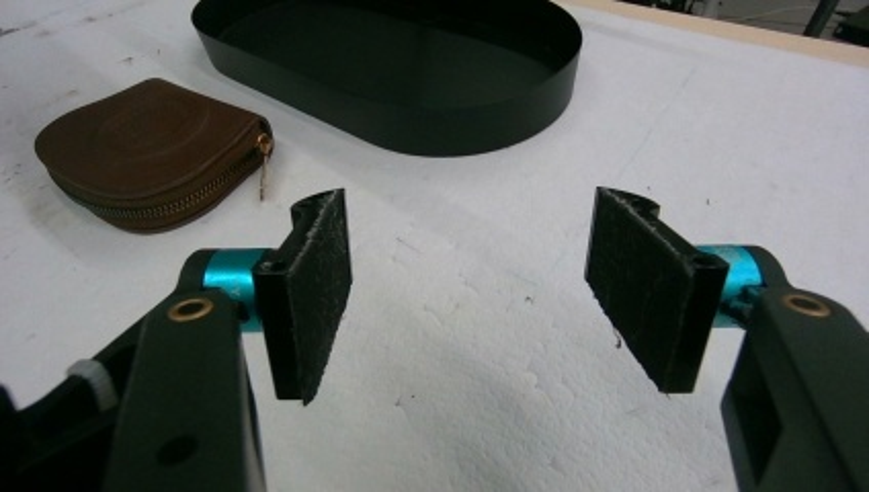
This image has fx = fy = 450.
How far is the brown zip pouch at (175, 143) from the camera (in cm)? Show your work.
True size ≈ 9.0 cm
Opposite edges: (70, 196), (242, 110)
Size in the image = √((242 − 70)² + (196 − 110)²) = 192 px
Depth = focal length × true size ÷ size in the image = 450 × 9.0 ÷ 192 = 21.1 cm
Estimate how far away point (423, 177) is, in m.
0.228
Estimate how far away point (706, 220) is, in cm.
19.4
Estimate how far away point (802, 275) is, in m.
0.171
